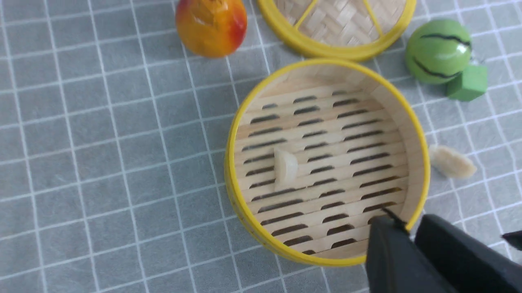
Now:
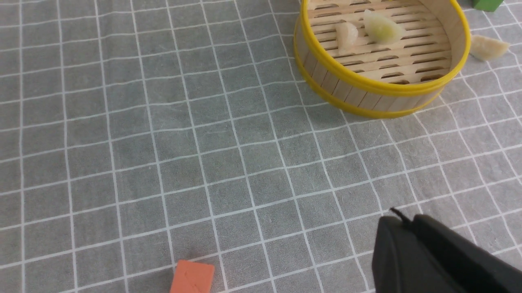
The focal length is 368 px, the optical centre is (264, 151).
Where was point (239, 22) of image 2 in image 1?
[158, 135]
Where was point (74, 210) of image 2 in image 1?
out of view
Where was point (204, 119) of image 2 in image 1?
[111, 281]
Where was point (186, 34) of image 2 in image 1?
[90, 156]
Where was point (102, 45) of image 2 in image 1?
out of view
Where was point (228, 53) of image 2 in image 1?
[144, 182]
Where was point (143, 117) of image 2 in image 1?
[36, 286]
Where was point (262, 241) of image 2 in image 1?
out of view
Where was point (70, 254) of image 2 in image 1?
out of view
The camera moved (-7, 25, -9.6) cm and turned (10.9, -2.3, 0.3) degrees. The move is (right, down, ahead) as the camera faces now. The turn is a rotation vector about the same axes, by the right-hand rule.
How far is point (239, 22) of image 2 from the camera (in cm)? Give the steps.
Match in image 1: (158, 135)
Lens distortion: small
Without the rotation = (158, 135) rotated by (-10.9, 2.3, -0.3) degrees = (173, 206)
Parallax in y = 206 - 22 = 184 px
Pixels from centre = 206 - 151 = 55 px
Depth = (focal length * move down - pixels from centre * move ahead) / parallax = (368 * 25 - 55 * (-9.6)) / 184 = (9200 - (-528)) / 184 = 9728 / 184 = 52.9 cm
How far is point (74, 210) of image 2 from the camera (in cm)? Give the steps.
Match in image 1: out of view, so can't triangulate
Estimated depth: about 39.7 cm
